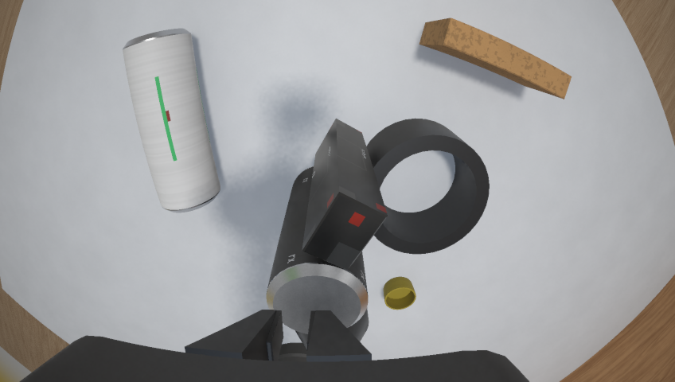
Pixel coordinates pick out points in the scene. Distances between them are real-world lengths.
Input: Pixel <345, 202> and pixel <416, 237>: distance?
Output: 13.7 centimeters
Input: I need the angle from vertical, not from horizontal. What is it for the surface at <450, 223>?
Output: 0°
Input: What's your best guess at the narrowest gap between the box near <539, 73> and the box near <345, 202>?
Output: 8.3 centimeters
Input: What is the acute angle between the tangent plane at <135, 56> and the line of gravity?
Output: 82°
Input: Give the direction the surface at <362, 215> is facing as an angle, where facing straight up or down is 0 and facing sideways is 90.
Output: 0°
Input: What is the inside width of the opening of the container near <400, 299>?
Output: 3.0 centimeters
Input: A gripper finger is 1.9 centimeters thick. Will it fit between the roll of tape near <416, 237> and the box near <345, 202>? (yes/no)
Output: no
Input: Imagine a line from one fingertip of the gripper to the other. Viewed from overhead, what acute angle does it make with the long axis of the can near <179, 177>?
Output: 85°
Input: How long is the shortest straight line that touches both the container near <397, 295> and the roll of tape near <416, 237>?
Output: 6.5 centimeters
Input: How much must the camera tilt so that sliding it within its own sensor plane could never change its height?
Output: 26°
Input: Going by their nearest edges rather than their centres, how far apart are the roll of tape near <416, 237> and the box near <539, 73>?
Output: 5.5 centimeters
